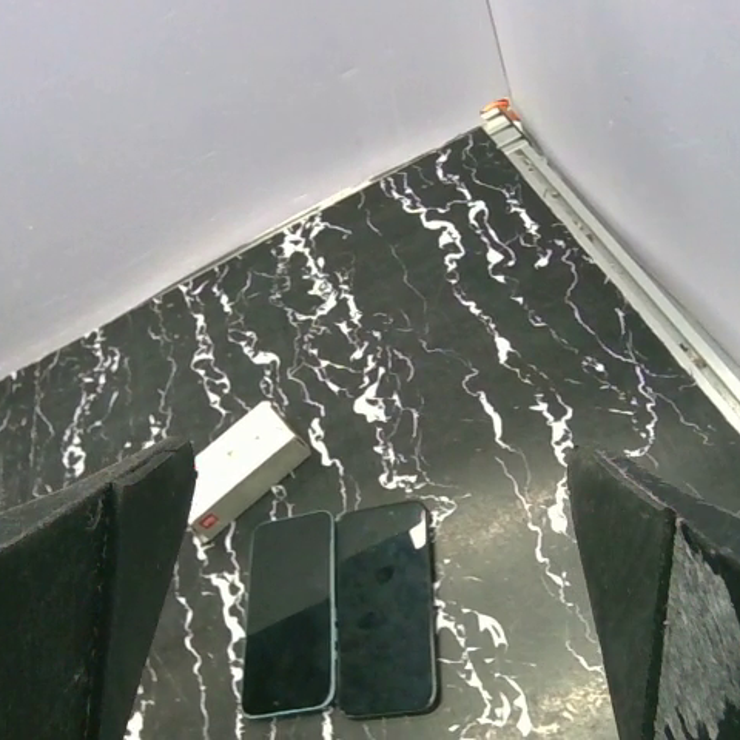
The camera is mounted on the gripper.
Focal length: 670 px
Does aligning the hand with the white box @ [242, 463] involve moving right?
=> no
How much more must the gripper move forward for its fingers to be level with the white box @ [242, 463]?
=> It's 218 millimeters.
